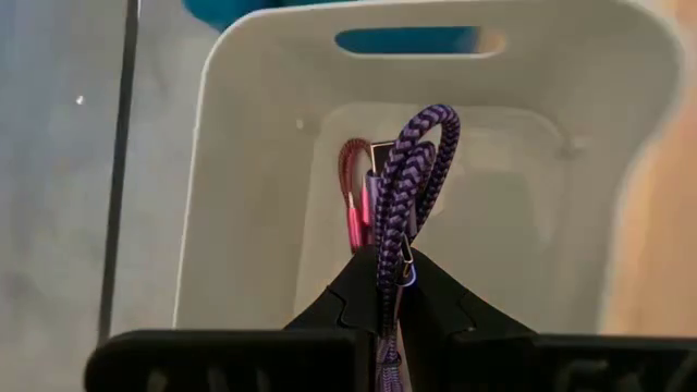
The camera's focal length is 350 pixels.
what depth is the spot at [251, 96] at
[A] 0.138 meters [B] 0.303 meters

A

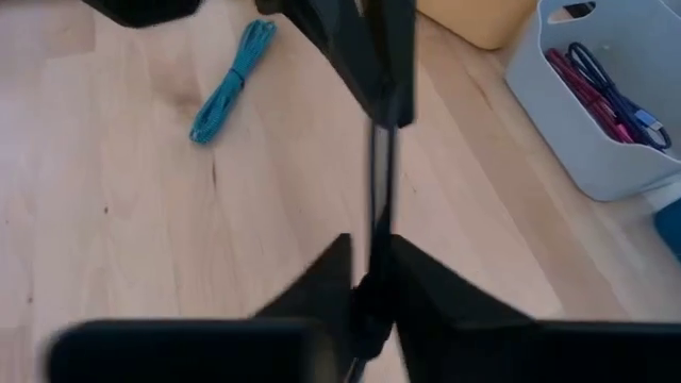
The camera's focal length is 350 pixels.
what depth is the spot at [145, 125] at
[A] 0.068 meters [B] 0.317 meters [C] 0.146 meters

B

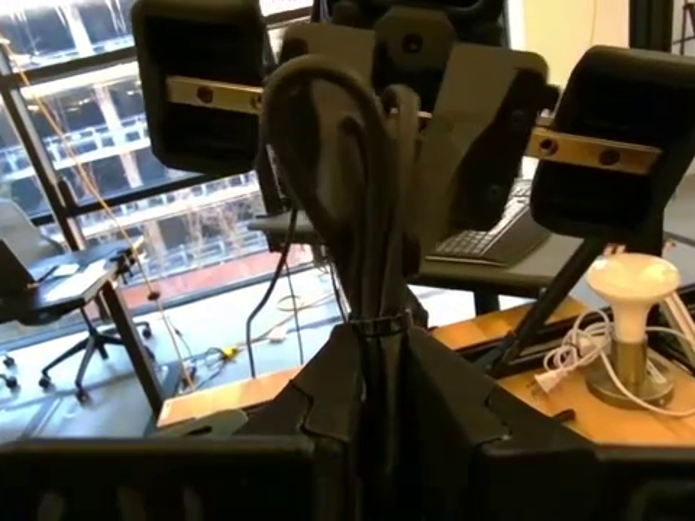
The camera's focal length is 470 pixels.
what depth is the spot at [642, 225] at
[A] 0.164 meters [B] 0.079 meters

A

